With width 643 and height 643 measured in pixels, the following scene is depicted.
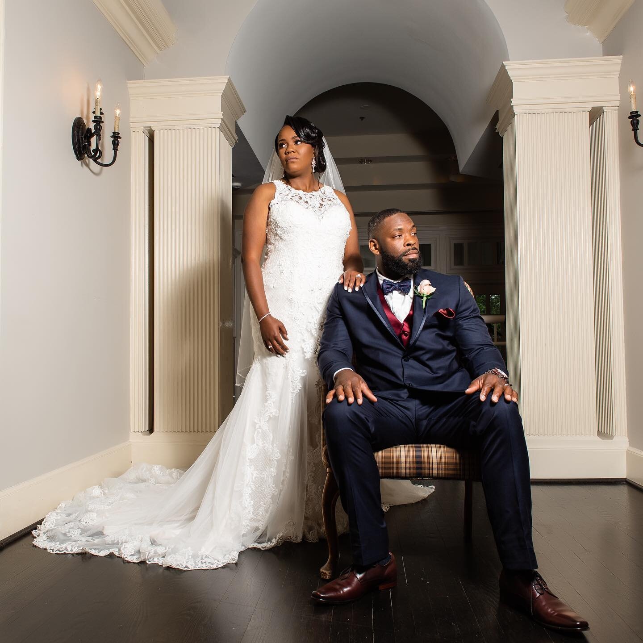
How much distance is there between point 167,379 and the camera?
13.6 ft

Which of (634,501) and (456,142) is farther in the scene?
(456,142)

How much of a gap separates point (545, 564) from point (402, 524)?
746 millimetres

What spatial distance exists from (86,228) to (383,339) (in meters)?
2.12

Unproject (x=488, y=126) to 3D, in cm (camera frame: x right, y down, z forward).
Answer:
(142, -165, 485)

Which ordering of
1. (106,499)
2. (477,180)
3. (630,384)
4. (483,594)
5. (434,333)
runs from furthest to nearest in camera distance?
(477,180) → (630,384) → (106,499) → (434,333) → (483,594)

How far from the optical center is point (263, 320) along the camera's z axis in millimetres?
2715

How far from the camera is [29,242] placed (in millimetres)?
2898

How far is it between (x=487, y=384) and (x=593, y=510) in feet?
5.12

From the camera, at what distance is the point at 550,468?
3900mm

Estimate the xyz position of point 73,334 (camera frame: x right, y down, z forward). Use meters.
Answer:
(-1.45, 0.08, 3.34)

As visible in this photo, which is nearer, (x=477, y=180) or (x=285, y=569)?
(x=285, y=569)

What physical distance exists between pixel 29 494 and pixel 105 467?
0.87 meters

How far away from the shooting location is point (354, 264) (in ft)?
10.1

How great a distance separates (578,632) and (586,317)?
2684 millimetres

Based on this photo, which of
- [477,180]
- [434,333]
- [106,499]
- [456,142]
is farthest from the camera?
[477,180]

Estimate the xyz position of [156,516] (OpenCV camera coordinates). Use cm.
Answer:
(-78, 92, 270)

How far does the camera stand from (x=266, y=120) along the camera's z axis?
5.76 m

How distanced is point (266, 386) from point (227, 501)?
0.55 metres

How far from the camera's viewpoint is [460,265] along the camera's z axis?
8844 millimetres

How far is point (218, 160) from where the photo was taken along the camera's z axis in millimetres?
4195

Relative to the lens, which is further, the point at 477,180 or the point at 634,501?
the point at 477,180

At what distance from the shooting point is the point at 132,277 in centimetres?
421
